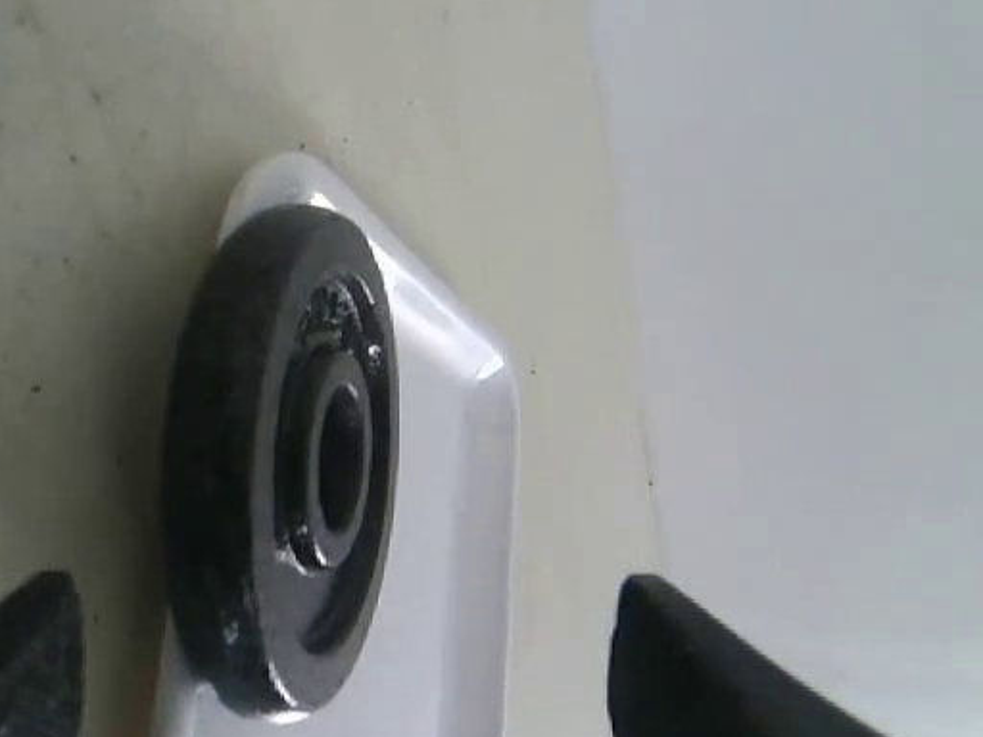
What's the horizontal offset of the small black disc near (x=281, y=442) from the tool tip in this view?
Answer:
Left 1.3 centimeters
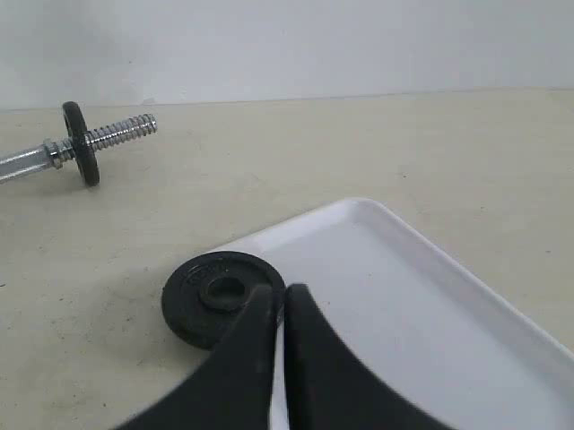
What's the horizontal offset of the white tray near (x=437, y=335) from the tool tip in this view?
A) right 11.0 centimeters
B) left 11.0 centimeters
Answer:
A
